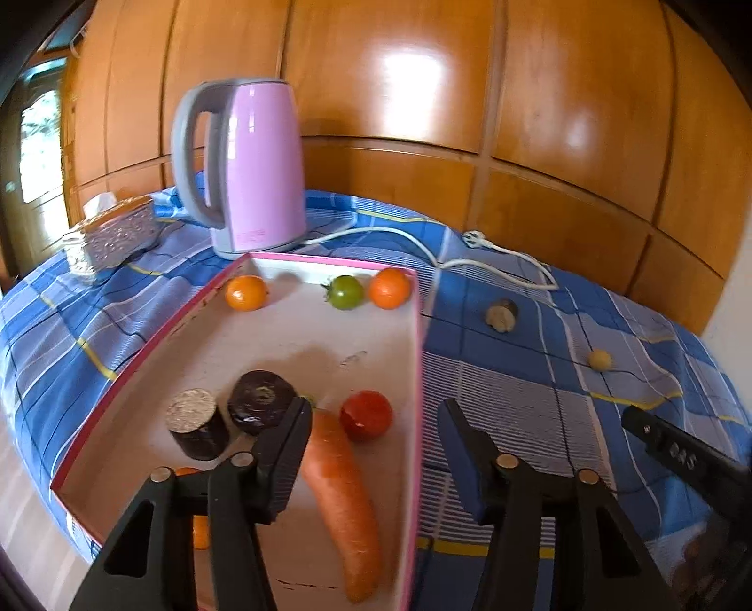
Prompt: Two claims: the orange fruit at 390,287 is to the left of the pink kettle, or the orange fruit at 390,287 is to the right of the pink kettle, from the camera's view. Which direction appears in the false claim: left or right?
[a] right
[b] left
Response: b

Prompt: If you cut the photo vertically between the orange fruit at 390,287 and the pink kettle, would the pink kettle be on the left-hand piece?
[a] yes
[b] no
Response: a

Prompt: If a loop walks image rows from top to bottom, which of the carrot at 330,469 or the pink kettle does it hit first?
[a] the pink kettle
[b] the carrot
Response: a

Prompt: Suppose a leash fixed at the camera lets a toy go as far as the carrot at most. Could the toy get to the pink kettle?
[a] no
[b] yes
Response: a

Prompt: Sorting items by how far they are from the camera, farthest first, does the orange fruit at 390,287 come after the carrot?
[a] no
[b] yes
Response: a

